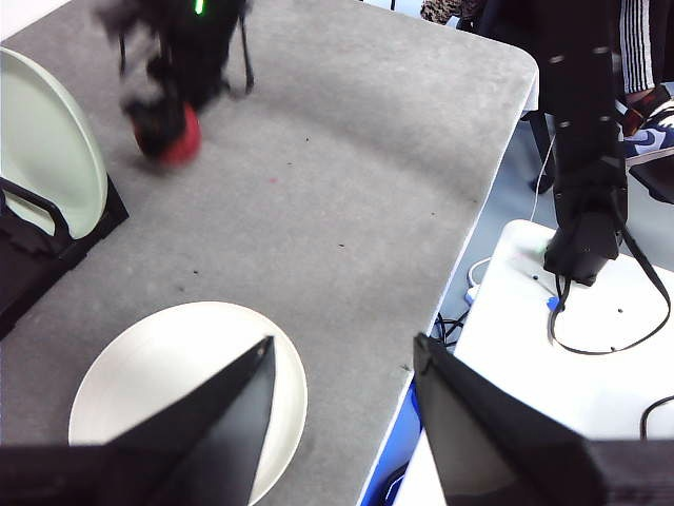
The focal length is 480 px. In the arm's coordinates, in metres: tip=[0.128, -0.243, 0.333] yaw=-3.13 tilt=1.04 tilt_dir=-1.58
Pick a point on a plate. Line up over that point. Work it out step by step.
Plate: at (164, 355)
Spot straight below the gripper: below the image
Gap right in the image ~ -0.164 m
Gap up in the image ~ 0.152 m
Image right, in the arm's axes = (cos(yaw), sin(yaw)) = (cos(-3.13), sin(-3.13)) = (-1.000, -0.012)
Image up, in the arm's axes = (-sin(yaw), cos(yaw)) = (0.012, -1.000)
Move = gap right * image right + gap up * image up = -0.164 * (-1.000, -0.012) + 0.152 * (0.012, -1.000) = (0.166, -0.150) m
Target = tip + move = (0.128, -0.243) + (0.166, -0.150) = (0.294, -0.393) m
Length of the move = sqrt(0.166**2 + (-0.150)**2) = 0.224 m
Lined up to begin with (within 0.02 m)? 0.224 >= 0.02, so no
